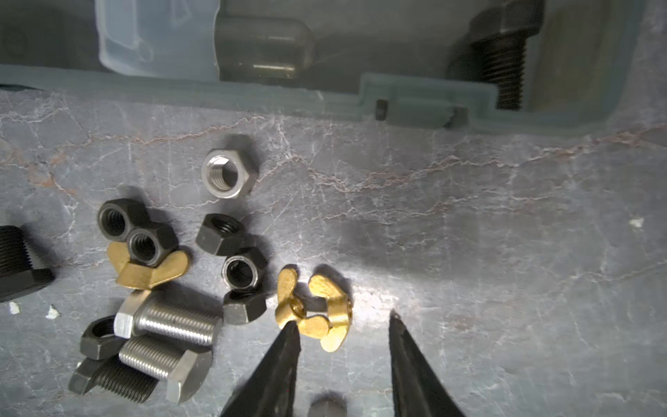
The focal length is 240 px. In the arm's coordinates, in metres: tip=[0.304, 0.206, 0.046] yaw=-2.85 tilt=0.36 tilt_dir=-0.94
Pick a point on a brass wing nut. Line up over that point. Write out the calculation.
Brass wing nut: at (137, 277)
Going straight down, the gripper lands at: (354, 290)
Offset right in the picture ≈ -0.120 m
Offset up in the picture ≈ 0.008 m
Picture right, in the arm's axes = (cos(yaw), sin(yaw)) = (cos(-2.85), sin(-2.85)) = (-0.958, -0.287)
Picture up, in the arm's axes = (-sin(yaw), cos(yaw)) = (0.287, -0.958)
Move = offset right × picture right + offset up × picture up = -0.120 × (-0.958, -0.287) + 0.008 × (0.287, -0.958) = (0.117, 0.027) m
Goal = tip + move = (0.304, 0.206) + (0.117, 0.027) = (0.421, 0.233) m
Length of the move = √(0.117² + 0.027²) = 0.120 m
Lined up before moving (within 0.02 m)? 0.120 ≥ 0.02, so no
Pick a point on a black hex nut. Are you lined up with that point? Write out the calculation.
Black hex nut: at (123, 213)
Going straight down, the gripper lands at: (354, 290)
Offset right in the picture ≈ -0.127 m
Offset up in the picture ≈ 0.040 m
Picture right, in the arm's axes = (cos(yaw), sin(yaw)) = (cos(-2.85), sin(-2.85)) = (-0.958, -0.287)
Picture up, in the arm's axes = (-sin(yaw), cos(yaw)) = (0.287, -0.958)
Move = offset right × picture right + offset up × picture up = -0.127 × (-0.958, -0.287) + 0.040 × (0.287, -0.958) = (0.133, -0.002) m
Goal = tip + move = (0.304, 0.206) + (0.133, -0.002) = (0.437, 0.204) m
Length of the move = √(0.133² + (-0.002)²) = 0.133 m
Lined up (within 0.02 m)? 0.133 ≥ 0.02, so no
